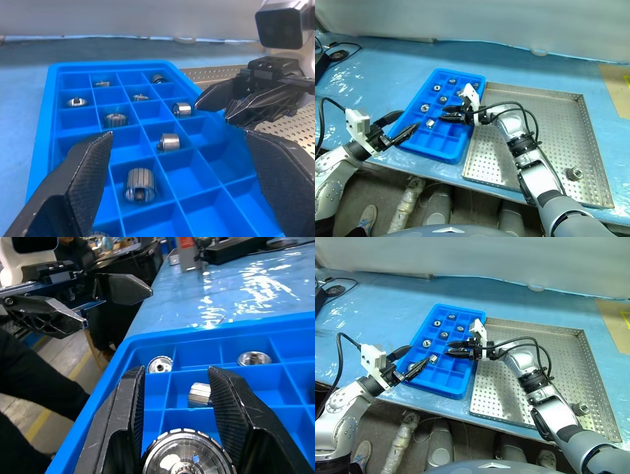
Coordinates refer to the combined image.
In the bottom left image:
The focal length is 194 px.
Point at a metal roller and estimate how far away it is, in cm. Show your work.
Position in the image: (187, 460)
Opposite edges: (147, 451), (225, 451)
Size in pixels = 225 - 147 = 78 px
Actual size ≈ 2.8 cm
Distance from the camera = focal length · actual size / size in pixels = 194 · 2.8 / 78 = 7.0 cm
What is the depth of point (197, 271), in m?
0.626
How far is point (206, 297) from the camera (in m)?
0.433
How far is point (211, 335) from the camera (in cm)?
21.6
